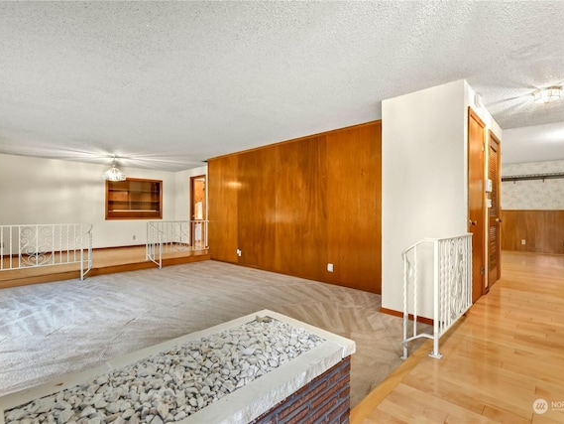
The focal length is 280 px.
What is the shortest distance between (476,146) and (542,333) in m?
1.87

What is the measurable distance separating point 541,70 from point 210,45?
280 centimetres

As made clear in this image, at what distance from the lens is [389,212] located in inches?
126

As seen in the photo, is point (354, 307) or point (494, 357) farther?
point (354, 307)

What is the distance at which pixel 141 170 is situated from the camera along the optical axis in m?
8.25

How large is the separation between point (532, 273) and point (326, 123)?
4284 millimetres

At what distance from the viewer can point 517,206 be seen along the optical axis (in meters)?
7.34

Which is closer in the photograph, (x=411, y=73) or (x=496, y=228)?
(x=411, y=73)

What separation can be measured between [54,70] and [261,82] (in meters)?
1.78

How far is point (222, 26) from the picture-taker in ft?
6.24

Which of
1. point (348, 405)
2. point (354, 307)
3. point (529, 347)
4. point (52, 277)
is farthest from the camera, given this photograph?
point (52, 277)

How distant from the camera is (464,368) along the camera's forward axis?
1879mm

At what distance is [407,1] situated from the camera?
164cm

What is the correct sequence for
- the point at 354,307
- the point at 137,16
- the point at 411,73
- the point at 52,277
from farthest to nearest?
1. the point at 52,277
2. the point at 354,307
3. the point at 411,73
4. the point at 137,16

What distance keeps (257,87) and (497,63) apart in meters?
2.12

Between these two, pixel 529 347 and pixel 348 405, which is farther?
pixel 529 347

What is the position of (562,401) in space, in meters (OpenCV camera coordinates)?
(1.56, 1.05, 1.54)

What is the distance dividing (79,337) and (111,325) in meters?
0.30

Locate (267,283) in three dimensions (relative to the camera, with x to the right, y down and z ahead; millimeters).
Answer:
(-232, 1145, 4578)

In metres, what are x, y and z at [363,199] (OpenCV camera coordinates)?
(1.17, -0.18, 4.04)

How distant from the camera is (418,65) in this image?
7.84 feet

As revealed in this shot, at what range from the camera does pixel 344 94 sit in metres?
3.05

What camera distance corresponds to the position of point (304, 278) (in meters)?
4.86
